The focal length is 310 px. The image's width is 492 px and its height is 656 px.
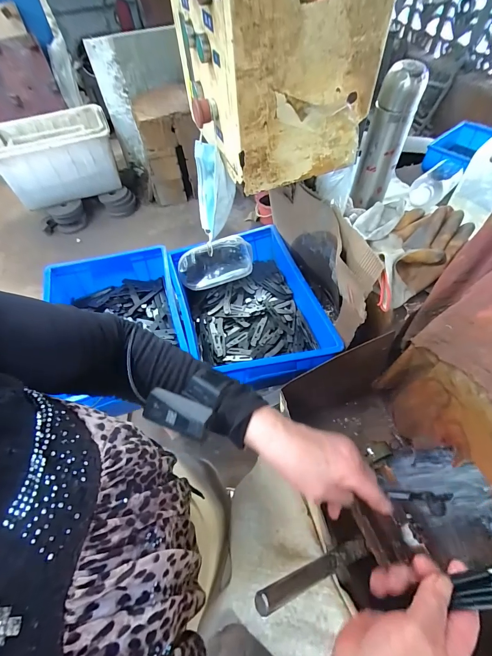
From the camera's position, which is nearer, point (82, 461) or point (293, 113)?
point (82, 461)

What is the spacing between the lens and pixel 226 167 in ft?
1.691

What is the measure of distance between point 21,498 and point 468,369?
478 millimetres

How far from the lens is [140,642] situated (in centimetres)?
18.9

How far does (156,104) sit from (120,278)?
1.459 m

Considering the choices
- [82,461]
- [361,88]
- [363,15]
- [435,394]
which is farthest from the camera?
[435,394]

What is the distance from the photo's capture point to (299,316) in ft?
2.494

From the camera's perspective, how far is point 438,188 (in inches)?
24.28

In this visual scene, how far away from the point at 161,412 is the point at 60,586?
142mm

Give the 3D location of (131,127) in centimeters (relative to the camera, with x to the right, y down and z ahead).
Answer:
(-71.8, -125.7, 196.8)

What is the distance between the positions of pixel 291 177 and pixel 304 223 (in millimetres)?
244

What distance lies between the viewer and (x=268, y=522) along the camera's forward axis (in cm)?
54.7

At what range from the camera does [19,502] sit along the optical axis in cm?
18.3

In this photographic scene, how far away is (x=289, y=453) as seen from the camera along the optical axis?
1.001ft

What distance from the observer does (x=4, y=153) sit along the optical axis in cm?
179.1

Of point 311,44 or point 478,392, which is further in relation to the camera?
point 478,392

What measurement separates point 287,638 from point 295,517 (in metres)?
0.153

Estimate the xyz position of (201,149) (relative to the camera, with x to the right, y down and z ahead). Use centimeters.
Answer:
(-7.7, -30.7, 53.8)

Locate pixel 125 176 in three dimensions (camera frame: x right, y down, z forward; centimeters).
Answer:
(-88.0, -110.7, 229.3)

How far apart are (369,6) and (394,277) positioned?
1.110 feet

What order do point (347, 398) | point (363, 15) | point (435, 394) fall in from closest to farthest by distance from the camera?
point (363, 15)
point (435, 394)
point (347, 398)

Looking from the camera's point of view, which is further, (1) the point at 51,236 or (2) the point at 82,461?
(1) the point at 51,236

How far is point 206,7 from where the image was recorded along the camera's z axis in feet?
1.196
